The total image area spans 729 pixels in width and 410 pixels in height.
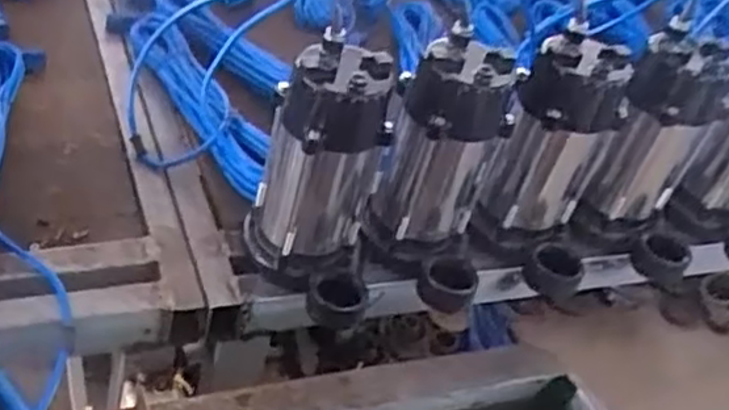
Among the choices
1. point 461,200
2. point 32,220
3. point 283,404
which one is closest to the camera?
point 283,404

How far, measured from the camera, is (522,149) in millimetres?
869

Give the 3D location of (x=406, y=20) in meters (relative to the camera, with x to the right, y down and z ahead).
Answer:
(0.054, -0.260, 1.205)

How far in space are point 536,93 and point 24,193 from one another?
1.687ft

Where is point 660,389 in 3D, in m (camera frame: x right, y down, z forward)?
(0.539, 0.345, 1.718)

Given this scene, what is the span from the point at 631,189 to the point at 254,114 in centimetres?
42.5

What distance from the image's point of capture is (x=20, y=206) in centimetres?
81.7

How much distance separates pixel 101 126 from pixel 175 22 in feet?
0.508

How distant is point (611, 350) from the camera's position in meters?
1.805

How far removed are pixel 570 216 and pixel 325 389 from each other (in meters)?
0.344

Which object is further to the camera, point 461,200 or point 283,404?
point 461,200

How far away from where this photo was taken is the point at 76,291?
0.767 metres

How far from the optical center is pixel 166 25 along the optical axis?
3.217 feet

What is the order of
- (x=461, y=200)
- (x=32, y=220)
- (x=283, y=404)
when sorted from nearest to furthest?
(x=283, y=404) → (x=32, y=220) → (x=461, y=200)

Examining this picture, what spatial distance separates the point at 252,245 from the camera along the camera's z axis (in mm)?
846

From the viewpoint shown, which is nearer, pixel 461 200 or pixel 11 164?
pixel 11 164

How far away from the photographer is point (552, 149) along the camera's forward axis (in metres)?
0.869

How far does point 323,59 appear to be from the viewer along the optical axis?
707 mm

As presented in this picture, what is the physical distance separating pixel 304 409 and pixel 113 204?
303 millimetres

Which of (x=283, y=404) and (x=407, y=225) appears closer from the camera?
(x=283, y=404)

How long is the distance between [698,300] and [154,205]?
4.816ft

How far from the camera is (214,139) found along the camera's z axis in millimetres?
901

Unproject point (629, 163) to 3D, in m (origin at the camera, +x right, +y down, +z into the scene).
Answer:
(0.271, -0.045, 0.951)
